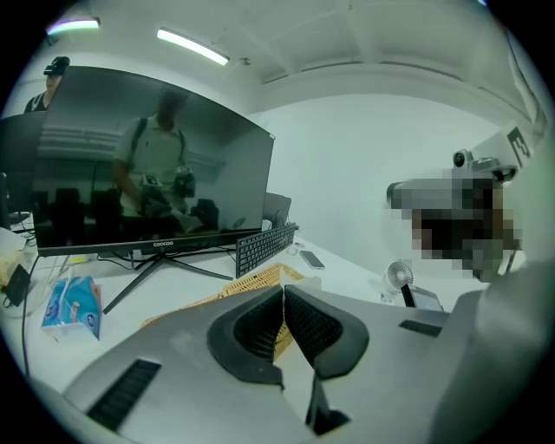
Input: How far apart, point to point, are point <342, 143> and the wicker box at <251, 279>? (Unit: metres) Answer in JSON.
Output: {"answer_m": 1.675}
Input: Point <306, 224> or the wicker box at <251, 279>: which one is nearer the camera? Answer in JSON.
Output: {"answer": "wicker box at <251, 279>"}
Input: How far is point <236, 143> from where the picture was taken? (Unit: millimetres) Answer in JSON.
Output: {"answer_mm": 323}
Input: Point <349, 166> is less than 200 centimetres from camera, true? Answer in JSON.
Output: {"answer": true}
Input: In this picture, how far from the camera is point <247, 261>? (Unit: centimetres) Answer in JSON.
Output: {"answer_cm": 38.8}
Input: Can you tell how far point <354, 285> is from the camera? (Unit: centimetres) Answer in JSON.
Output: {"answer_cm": 45.5}
